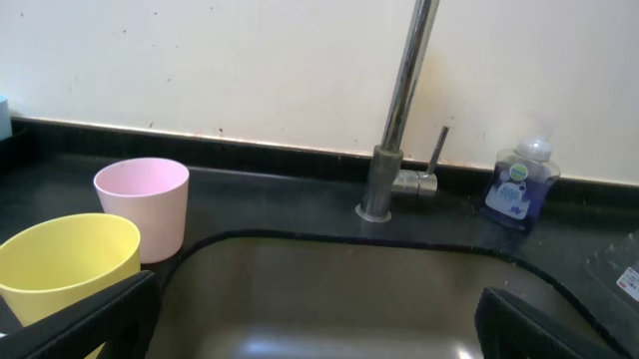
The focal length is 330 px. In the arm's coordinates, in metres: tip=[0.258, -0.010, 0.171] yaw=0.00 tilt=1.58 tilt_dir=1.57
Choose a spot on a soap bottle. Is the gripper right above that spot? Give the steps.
Soap bottle: pixel (526, 174)
Spot straight below the gripper: below the picture
Error right in the picture ≈ 0.276 m
Error up in the picture ≈ 0.313 m
Picture right, in the arm's axes = (cos(yaw), sin(yaw)) = (cos(0.00), sin(0.00)) = (1.000, 0.000)
Picture up, in the arm's axes = (-sin(yaw), cos(yaw)) = (0.000, 1.000)
Move = error right × picture right + error up × picture up = 0.276 × (1.000, 0.000) + 0.313 × (0.000, 1.000) = (0.276, 0.313) m
Goal = tip + move = (0.258, -0.010) + (0.276, 0.313) = (0.534, 0.303) m
Distance to move = √(0.276² + 0.313²) = 0.417 m
Lined up (within 0.02 m)? 0.417 ≥ 0.02, so no
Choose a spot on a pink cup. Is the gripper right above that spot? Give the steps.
Pink cup: pixel (141, 184)
Spot straight below the gripper: below the picture
Error right in the picture ≈ -0.168 m
Error up in the picture ≈ 0.207 m
Picture right, in the arm's axes = (cos(yaw), sin(yaw)) = (cos(0.00), sin(0.00)) = (1.000, 0.000)
Picture up, in the arm's axes = (-sin(yaw), cos(yaw)) = (0.000, 1.000)
Move = error right × picture right + error up × picture up = -0.168 × (1.000, 0.000) + 0.207 × (0.000, 1.000) = (-0.168, 0.207) m
Goal = tip + move = (0.258, -0.010) + (-0.168, 0.207) = (0.090, 0.197) m
Distance to move = √((-0.168)² + 0.207²) = 0.267 m
Lined up (within 0.02 m)? 0.267 ≥ 0.02, so no
